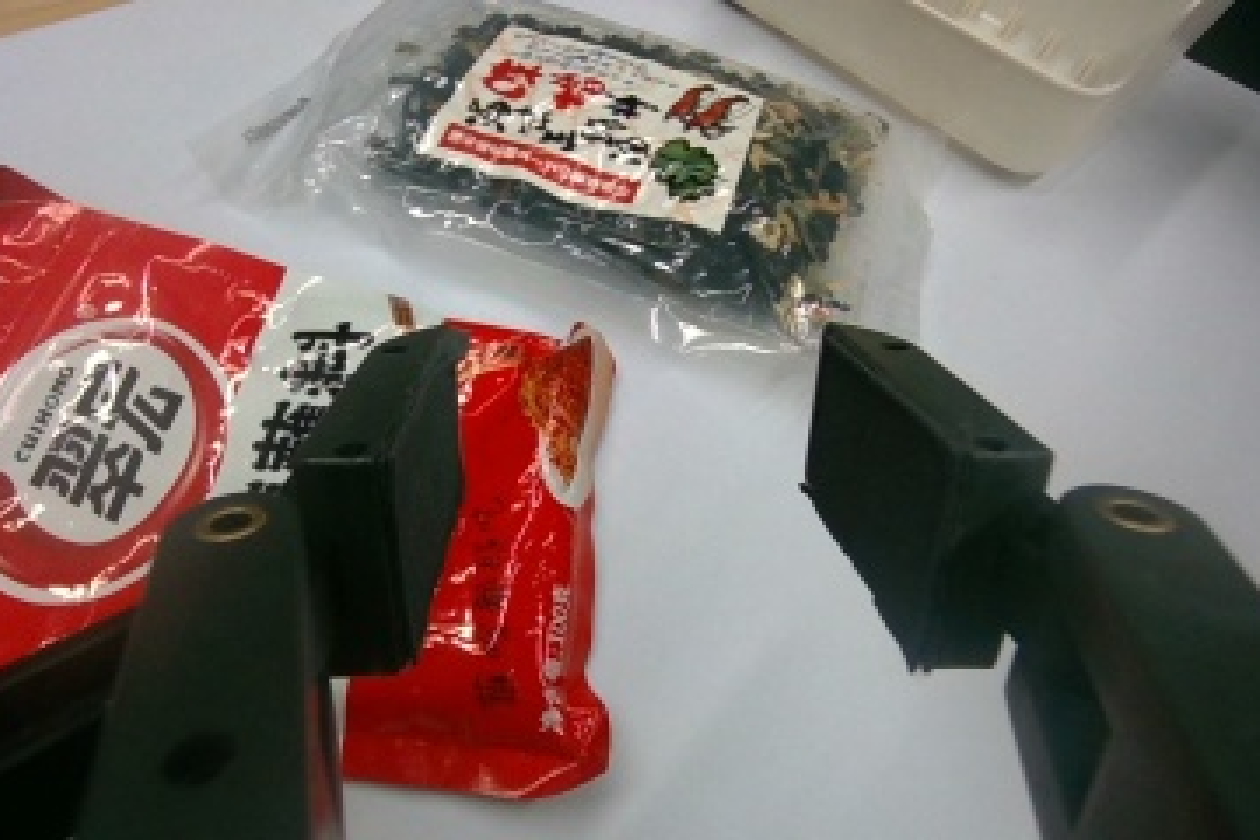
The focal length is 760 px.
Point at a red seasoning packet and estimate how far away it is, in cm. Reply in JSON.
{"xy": [484, 726], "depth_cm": 18.1}
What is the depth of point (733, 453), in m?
0.252
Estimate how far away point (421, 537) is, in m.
0.087
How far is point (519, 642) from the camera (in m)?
0.189
